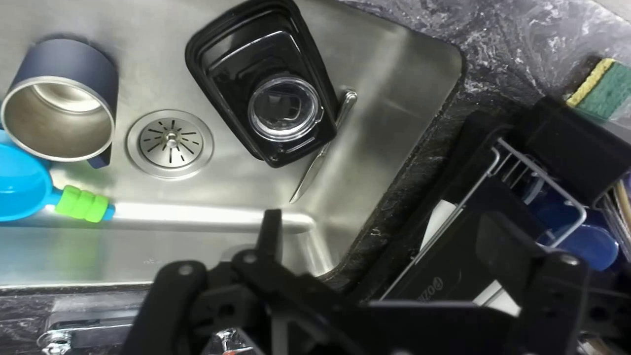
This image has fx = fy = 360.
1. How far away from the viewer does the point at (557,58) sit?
410 mm.
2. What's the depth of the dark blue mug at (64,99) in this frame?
411 mm.
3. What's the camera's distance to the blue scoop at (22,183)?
446 mm.
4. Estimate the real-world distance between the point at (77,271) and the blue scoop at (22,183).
127 mm.
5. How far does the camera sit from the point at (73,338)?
451 mm.
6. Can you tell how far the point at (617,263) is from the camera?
348 mm.
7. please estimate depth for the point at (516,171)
383 mm.
